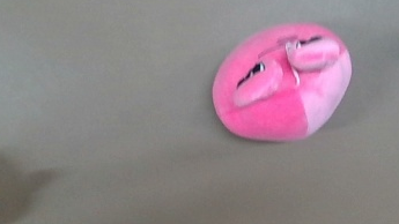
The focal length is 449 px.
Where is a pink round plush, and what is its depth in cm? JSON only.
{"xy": [281, 82], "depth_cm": 52.1}
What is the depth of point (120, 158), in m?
0.71
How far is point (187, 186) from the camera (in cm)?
70.5
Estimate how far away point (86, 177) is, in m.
0.71
